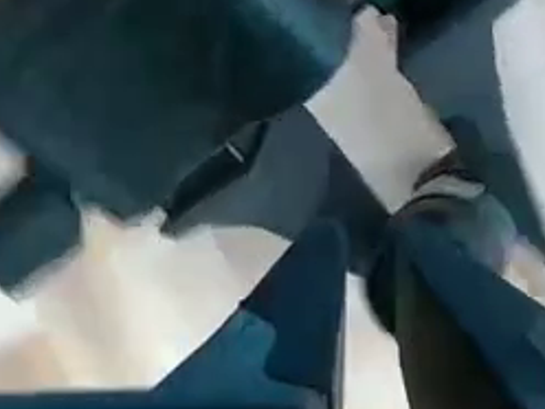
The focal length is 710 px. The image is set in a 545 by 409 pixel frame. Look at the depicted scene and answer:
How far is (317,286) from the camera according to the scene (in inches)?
3.22

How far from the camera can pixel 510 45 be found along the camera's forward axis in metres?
0.223

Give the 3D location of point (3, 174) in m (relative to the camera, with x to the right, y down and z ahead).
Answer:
(-0.108, -0.013, 0.293)

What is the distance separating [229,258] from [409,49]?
131 millimetres

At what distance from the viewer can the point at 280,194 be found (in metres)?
0.179

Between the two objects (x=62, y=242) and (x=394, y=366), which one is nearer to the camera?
(x=62, y=242)

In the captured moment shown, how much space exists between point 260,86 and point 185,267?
17.7 cm

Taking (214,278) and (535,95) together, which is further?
(214,278)

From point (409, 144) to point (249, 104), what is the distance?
142 millimetres

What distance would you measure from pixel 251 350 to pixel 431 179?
16.3 centimetres

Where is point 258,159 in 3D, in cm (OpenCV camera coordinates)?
(-0.3, -1.1, 17.2)

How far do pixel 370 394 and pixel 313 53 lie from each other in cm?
18.4

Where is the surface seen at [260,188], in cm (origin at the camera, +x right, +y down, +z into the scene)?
(-0.3, -0.4, 17.6)

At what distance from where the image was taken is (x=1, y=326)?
304 mm

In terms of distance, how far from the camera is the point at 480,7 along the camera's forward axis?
15.1 cm

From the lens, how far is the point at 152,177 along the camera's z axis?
0.365 feet

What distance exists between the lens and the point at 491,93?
0.165 metres

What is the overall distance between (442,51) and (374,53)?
85 mm

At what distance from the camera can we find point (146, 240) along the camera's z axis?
0.911 feet

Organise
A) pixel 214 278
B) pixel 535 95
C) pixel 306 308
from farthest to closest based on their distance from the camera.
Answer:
1. pixel 214 278
2. pixel 535 95
3. pixel 306 308

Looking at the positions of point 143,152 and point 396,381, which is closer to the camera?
point 143,152

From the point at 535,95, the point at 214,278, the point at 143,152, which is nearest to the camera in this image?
the point at 143,152

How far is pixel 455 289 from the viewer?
0.263 ft
